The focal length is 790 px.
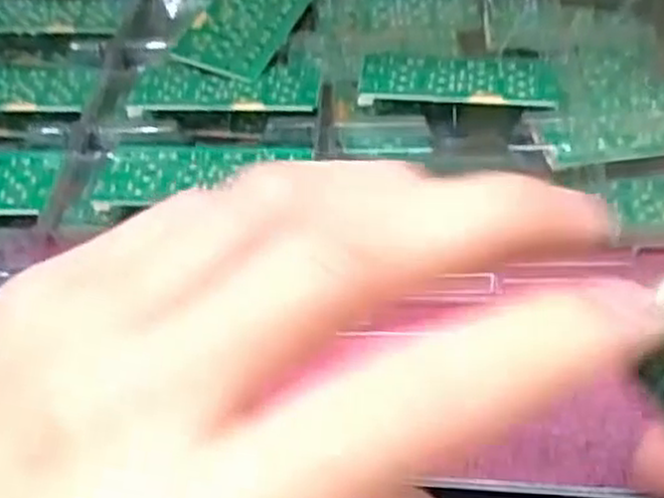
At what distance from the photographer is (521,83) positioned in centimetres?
38.0

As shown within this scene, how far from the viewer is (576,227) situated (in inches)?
5.26

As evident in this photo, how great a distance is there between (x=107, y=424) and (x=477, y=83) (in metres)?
0.308

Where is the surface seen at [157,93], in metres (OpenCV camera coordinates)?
(-0.087, -0.077, 0.389)

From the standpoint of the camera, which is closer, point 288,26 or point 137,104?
point 137,104

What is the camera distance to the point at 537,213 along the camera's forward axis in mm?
129

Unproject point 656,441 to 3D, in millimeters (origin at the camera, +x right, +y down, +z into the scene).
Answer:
(73, 44, 180)

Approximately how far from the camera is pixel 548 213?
0.429ft

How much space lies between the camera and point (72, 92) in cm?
39.5

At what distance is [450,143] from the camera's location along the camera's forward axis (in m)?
0.374

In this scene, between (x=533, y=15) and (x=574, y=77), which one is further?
(x=533, y=15)

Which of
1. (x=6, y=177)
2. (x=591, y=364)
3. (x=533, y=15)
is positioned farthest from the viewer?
(x=533, y=15)

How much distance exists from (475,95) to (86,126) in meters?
0.188

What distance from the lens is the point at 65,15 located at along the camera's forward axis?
447 mm

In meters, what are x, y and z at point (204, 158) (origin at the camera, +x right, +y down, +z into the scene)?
(-0.059, -0.042, 0.365)

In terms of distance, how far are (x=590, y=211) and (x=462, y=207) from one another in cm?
3.1

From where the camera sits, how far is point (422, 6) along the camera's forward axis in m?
0.456

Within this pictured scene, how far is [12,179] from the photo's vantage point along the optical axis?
0.360 metres

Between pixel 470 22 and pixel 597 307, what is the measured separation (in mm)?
359

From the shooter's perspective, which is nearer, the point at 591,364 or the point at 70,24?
the point at 591,364

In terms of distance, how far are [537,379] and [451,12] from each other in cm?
37.9

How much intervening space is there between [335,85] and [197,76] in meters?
0.072

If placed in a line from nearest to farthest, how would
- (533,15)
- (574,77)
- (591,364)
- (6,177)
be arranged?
(591,364) → (6,177) → (574,77) → (533,15)
